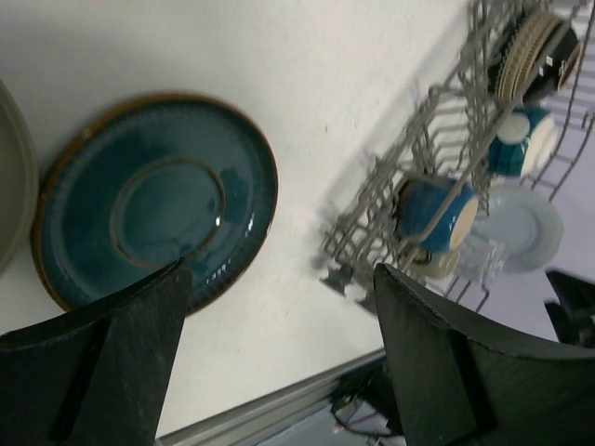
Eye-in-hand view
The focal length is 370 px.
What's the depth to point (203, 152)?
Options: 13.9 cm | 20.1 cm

20.1 cm

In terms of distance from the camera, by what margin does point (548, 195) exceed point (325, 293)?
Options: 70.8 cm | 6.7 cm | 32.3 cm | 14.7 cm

32.3 cm

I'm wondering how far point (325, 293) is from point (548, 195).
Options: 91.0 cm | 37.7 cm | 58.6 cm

58.6 cm

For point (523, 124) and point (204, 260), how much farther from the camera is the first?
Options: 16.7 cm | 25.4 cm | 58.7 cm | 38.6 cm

25.4 cm

